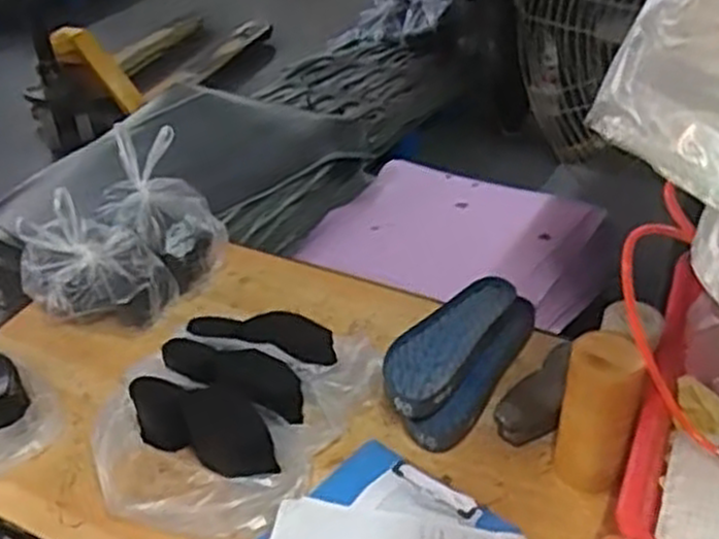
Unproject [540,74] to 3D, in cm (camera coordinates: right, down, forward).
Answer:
(61.3, -66.2, 284.6)

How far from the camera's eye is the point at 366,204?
2221 mm

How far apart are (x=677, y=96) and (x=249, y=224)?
5.089ft

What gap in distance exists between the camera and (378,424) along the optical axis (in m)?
1.084

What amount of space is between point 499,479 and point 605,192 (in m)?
1.727

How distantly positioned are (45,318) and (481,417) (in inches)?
26.97

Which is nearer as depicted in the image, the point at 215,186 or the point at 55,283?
the point at 55,283

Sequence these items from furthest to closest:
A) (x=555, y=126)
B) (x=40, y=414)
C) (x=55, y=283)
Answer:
(x=555, y=126), (x=55, y=283), (x=40, y=414)

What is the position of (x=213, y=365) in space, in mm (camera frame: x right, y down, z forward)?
(-195, 127, 1083)

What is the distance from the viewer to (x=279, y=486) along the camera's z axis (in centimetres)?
97.4

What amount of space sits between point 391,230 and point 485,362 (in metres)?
1.026

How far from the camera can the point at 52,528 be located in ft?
3.206

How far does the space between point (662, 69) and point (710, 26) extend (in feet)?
0.120

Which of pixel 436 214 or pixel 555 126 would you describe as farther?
pixel 555 126

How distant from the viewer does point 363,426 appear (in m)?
1.077

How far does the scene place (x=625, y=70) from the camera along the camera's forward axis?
546 mm

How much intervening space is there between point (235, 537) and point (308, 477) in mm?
115

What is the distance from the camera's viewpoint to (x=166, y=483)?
1028 millimetres

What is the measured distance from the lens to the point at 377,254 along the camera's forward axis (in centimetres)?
206.6

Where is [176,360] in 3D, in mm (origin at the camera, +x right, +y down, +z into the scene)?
(-246, 122, 1097)

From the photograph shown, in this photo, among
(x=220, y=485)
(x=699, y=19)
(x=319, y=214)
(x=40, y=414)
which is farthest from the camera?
(x=319, y=214)

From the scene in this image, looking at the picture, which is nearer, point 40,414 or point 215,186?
point 40,414

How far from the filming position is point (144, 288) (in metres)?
1.229
